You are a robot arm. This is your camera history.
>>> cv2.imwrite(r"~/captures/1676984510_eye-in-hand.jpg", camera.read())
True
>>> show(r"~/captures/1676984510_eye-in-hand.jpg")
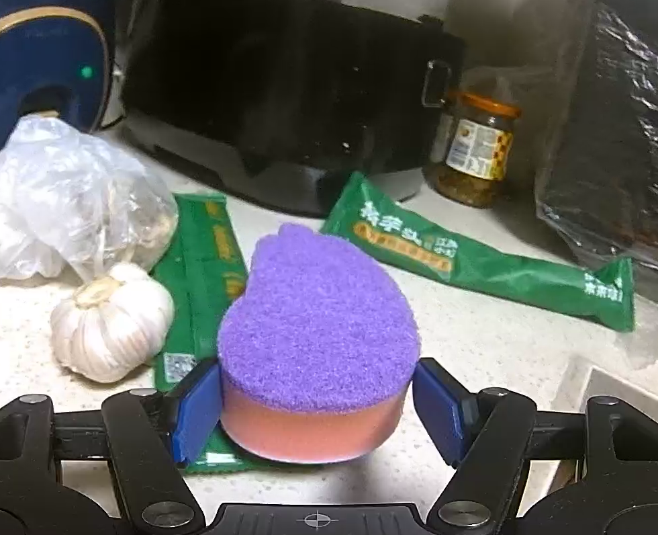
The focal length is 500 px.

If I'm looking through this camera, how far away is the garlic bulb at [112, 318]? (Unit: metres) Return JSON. {"result_m": 0.173}
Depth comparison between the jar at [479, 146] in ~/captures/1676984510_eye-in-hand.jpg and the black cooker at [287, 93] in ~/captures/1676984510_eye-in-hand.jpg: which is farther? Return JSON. {"result": "jar"}
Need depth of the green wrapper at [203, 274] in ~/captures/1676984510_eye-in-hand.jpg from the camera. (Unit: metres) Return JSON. {"result_m": 0.255}
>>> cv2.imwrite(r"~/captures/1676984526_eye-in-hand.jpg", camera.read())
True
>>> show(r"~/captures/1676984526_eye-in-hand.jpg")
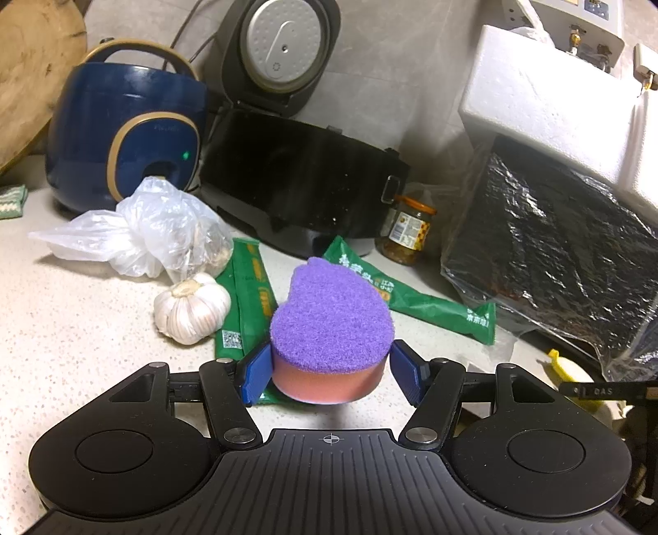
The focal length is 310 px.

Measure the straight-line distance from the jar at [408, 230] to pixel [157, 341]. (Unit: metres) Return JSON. {"result_m": 0.440}
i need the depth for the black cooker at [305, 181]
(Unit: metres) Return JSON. {"result_m": 0.359}
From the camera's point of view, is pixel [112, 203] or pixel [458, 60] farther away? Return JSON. {"result": "pixel [458, 60]"}
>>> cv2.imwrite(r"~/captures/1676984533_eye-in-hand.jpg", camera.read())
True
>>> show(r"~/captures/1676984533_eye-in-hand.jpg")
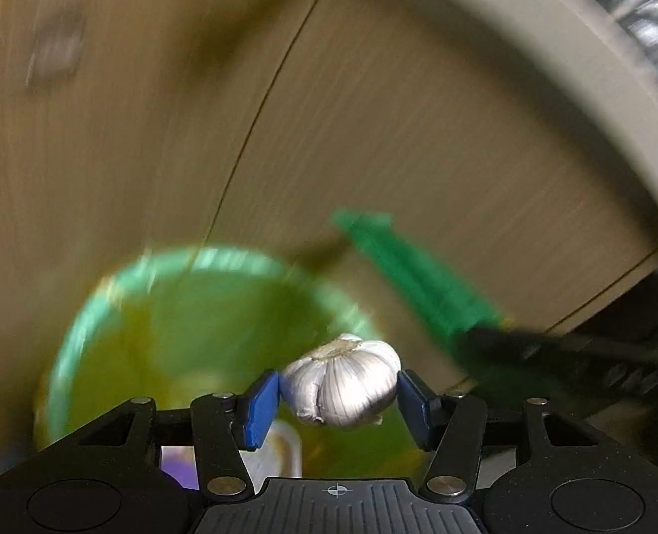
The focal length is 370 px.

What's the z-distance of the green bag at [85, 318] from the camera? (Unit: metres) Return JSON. {"result_m": 0.251}
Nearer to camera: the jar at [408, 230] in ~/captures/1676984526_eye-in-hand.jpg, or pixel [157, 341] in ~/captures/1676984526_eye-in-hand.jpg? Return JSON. {"result": "pixel [157, 341] in ~/captures/1676984526_eye-in-hand.jpg"}
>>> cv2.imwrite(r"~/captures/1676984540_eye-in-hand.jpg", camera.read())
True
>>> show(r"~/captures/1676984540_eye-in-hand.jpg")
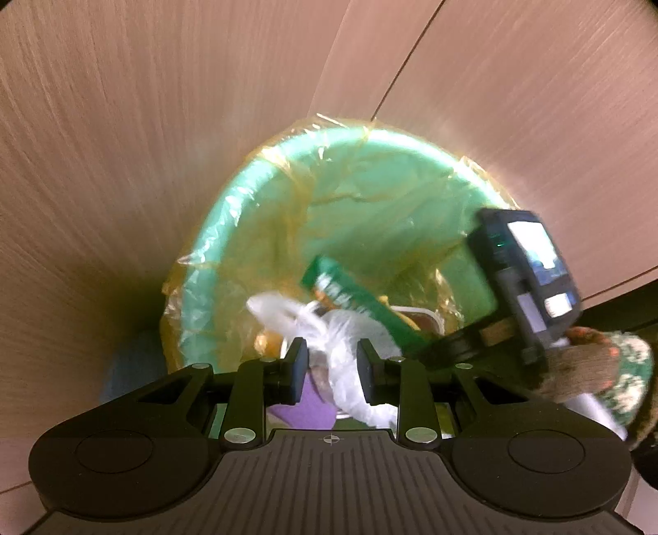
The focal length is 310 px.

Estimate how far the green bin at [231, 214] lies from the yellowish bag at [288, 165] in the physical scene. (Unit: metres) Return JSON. {"result_m": 0.057}
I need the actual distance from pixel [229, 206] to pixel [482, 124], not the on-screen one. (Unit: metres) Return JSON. {"result_m": 0.217}
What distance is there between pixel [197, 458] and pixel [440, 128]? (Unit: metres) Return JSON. {"result_m": 0.287}
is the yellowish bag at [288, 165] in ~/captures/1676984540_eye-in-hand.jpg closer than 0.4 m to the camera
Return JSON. {"result": true}
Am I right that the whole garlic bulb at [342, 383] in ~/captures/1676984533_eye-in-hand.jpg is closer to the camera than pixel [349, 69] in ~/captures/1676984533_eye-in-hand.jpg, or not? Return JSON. {"result": true}
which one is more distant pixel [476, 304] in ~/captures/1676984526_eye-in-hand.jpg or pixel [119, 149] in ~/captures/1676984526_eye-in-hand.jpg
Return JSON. {"result": "pixel [476, 304] in ~/captures/1676984526_eye-in-hand.jpg"}
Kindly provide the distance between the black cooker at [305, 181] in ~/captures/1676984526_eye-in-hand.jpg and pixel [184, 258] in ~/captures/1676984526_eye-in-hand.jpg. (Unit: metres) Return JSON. {"result_m": 0.190}
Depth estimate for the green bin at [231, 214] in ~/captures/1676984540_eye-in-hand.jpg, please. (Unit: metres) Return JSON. {"result_m": 0.176}
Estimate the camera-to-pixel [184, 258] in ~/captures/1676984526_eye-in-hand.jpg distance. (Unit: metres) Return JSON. {"result_m": 0.220}
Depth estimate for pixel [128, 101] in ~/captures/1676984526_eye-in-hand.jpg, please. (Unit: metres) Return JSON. {"result_m": 0.215}
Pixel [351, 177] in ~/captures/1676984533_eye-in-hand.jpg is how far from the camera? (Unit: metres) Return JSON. {"result_m": 0.287}
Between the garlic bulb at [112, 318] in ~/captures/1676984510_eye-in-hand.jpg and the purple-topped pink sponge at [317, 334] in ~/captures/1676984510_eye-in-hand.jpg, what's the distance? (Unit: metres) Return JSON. {"result_m": 0.083}
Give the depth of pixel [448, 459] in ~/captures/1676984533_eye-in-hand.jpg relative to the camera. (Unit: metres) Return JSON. {"result_m": 0.068}
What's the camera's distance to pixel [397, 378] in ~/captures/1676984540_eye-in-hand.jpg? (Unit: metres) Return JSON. {"result_m": 0.098}
